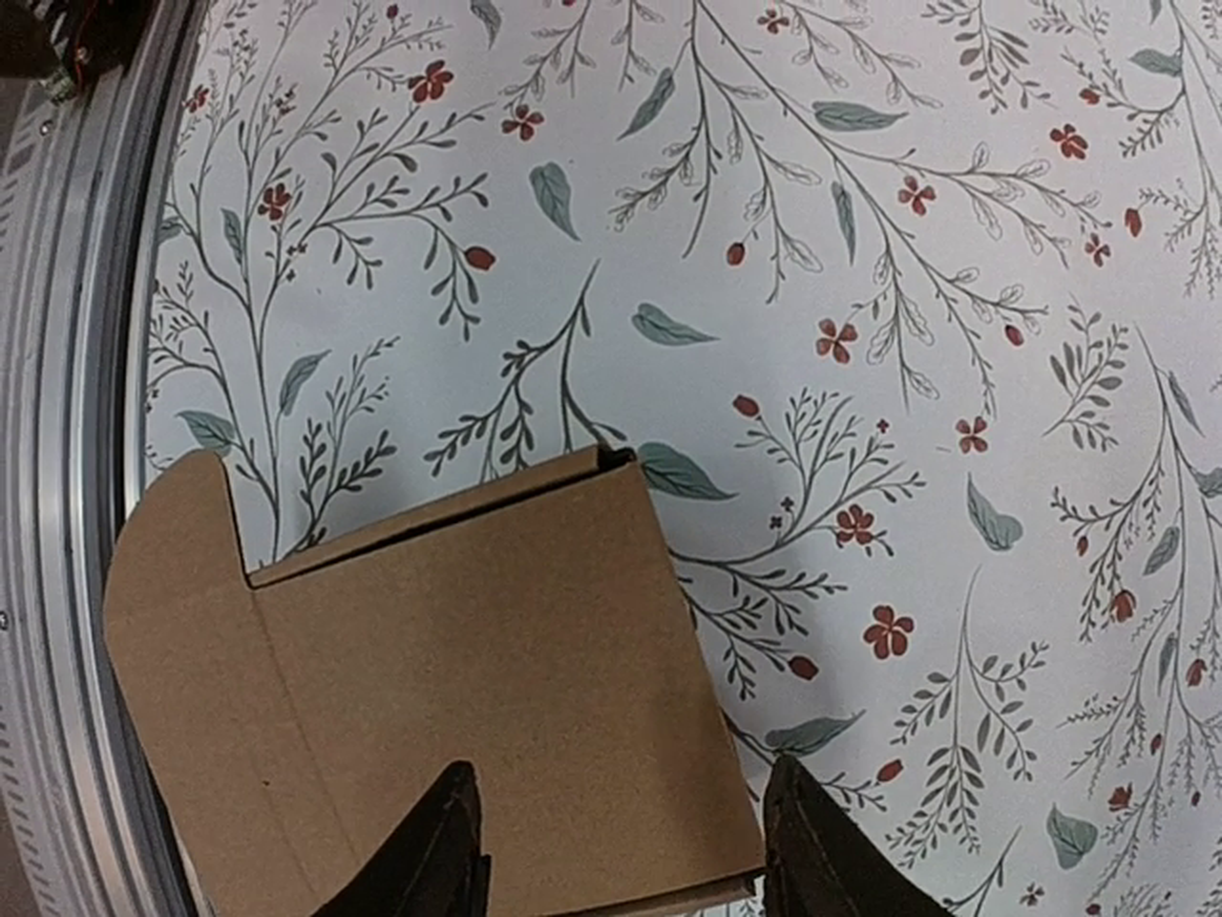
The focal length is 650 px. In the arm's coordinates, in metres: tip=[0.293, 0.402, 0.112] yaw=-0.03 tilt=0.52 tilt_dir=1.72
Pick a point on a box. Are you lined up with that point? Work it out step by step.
Box: pixel (503, 625)
Spot straight below the gripper: (640, 712)
Offset right in the picture ≈ -0.030 m
Offset up in the picture ≈ 0.019 m
Picture right, in the arm's axes = (cos(yaw), sin(yaw)) = (cos(-0.03), sin(-0.03)) = (1.000, -0.030)
Picture up, in the arm's axes = (-sin(yaw), cos(yaw)) = (0.030, 1.000)
Move = offset right × picture right + offset up × picture up = -0.030 × (1.000, -0.030) + 0.019 × (0.030, 1.000) = (-0.029, 0.020) m
Goal = tip + move = (0.293, 0.402) + (-0.029, 0.020) = (0.264, 0.422) m
Length of the move = √((-0.029)² + 0.020²) = 0.035 m
Lined up (within 0.02 m)? 0.035 ≥ 0.02, so no
